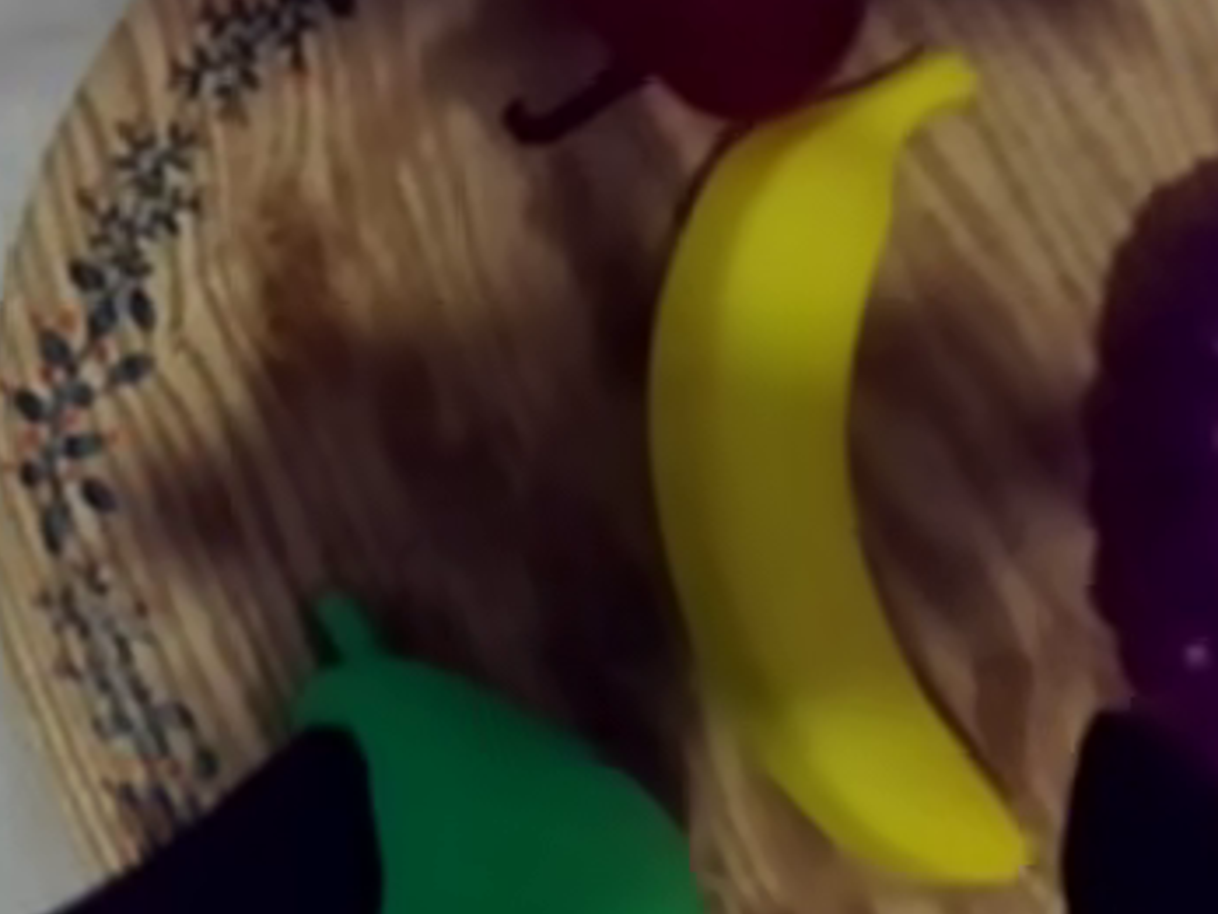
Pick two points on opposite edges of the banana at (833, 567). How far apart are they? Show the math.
Real size ≈ 12.3 cm
Edges: (802, 108), (853, 853)
Size in pixels = √((853 - 802)² + (853 - 108)²) = 747 px
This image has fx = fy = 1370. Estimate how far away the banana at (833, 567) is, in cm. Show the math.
Distance = focal length · real size / size in pixels = 1370 · 12.3 / 747 = 22.6 cm
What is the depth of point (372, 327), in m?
0.22
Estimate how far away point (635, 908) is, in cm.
19.9
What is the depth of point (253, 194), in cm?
21.2
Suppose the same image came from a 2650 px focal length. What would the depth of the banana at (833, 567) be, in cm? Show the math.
Distance = focal length · real size / size in pixels = 2650 · 12.3 / 747 = 43.6 cm
